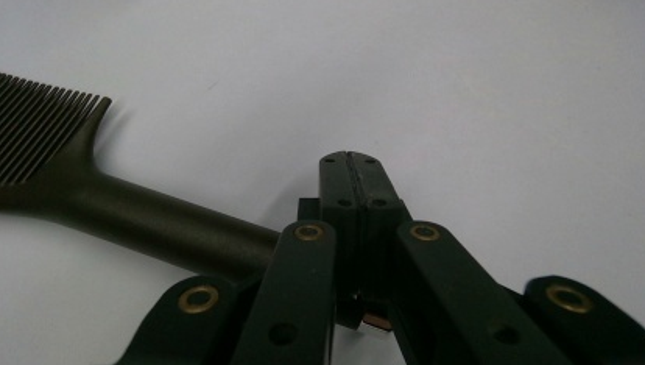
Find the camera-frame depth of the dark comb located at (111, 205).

Around 9.8 cm.

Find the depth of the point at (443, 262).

Around 6.2 cm.

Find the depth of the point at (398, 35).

Around 14.4 cm.

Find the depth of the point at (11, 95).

Around 10.8 cm.

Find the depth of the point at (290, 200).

Around 11.6 cm.

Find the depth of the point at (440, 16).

Around 14.9 cm.

